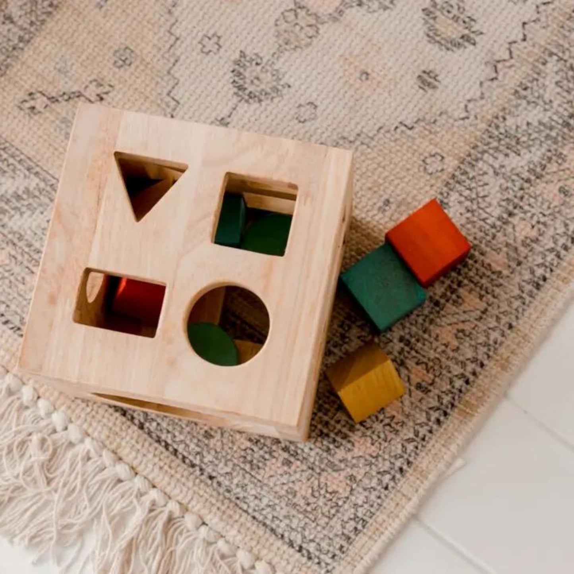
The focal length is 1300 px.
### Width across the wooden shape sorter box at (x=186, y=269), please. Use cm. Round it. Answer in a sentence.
I'd say 15 centimetres.

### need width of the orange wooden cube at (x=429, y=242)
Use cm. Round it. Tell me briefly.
Looks like 3 centimetres.

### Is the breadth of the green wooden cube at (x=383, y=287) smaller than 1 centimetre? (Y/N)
N

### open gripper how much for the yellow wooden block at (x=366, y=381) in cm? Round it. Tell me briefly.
Best guess: 3 centimetres.

